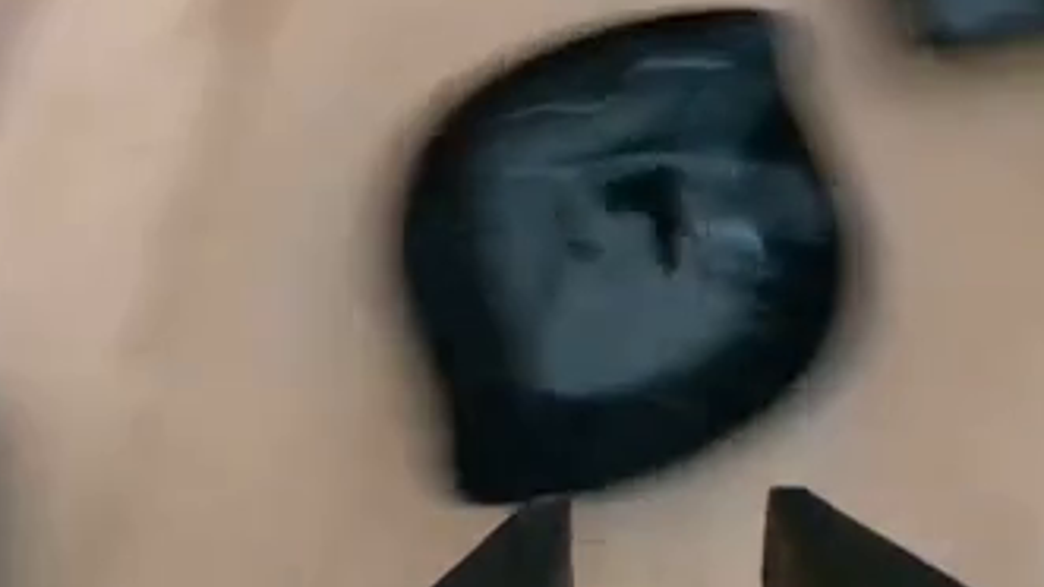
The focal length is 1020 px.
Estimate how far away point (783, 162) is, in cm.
20.6
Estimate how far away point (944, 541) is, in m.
0.21
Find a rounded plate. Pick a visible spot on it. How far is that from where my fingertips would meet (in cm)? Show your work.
Where the fingertips would meet: at (659, 530), depth ≈ 10.9 cm
Rounded plate: at (619, 241), depth ≈ 19.7 cm
Ahead = object depth − fingertip depth = 19.7 − 10.9 = 8.8 cm
Right of the fingertips ≈ 0.1 cm
Down from the fingertips ≈ -4.1 cm
Distance = √(ahead² + right² + down²) = √(8.8² + 0.1² + (-4.1)²) = 9.7 cm
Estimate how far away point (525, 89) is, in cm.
20.6
